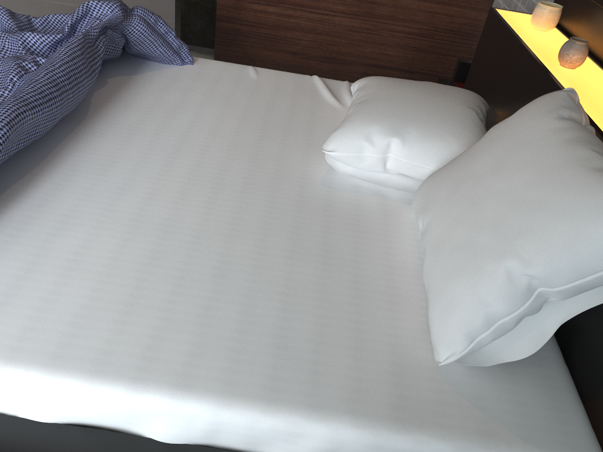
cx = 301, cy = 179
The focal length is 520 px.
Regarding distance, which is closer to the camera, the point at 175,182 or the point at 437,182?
the point at 437,182

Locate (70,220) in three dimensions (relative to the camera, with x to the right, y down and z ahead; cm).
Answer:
(-50, 9, 113)

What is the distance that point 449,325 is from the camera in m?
0.91

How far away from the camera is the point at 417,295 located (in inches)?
42.8

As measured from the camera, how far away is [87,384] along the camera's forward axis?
823 millimetres

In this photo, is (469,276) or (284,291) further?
(284,291)

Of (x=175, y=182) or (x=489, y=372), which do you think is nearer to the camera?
(x=489, y=372)

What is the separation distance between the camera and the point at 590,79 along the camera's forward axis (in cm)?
138

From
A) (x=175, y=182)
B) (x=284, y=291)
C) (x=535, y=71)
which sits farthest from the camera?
(x=535, y=71)

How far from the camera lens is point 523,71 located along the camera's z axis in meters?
1.53

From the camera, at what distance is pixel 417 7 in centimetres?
288

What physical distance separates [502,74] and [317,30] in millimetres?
1503

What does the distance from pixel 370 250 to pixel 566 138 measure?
467 mm

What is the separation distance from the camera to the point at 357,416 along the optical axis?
2.75 ft

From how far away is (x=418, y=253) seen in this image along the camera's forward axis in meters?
1.20

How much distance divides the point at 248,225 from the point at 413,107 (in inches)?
22.9

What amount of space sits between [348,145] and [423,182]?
225 mm

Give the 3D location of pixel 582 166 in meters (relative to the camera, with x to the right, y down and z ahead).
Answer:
(0.47, -0.02, 0.87)

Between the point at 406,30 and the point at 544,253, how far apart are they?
7.66 feet

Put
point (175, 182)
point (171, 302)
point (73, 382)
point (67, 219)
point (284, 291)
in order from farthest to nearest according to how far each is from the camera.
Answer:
point (175, 182), point (67, 219), point (284, 291), point (171, 302), point (73, 382)

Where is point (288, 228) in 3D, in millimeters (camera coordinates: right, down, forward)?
(-31, 113, 1214)

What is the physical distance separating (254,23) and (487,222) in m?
2.36

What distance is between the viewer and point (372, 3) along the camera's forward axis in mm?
2886
